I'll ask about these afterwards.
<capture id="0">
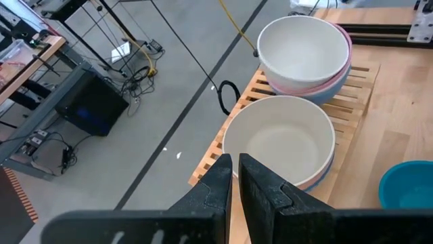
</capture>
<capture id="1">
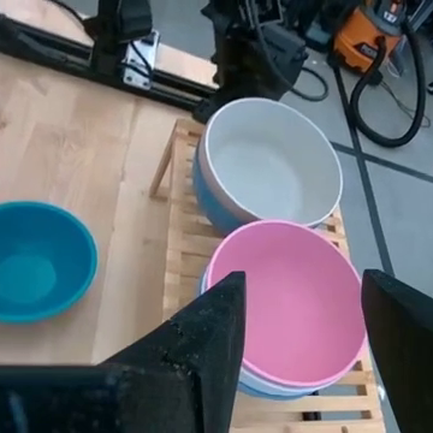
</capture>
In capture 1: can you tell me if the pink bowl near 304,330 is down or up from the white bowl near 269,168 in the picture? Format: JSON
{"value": "down"}

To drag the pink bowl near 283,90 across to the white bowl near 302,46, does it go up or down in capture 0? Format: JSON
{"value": "up"}

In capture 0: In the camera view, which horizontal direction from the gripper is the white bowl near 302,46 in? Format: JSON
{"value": "right"}

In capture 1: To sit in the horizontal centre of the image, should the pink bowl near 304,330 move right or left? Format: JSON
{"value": "left"}

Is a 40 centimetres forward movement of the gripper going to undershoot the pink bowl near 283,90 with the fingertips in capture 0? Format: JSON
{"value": false}

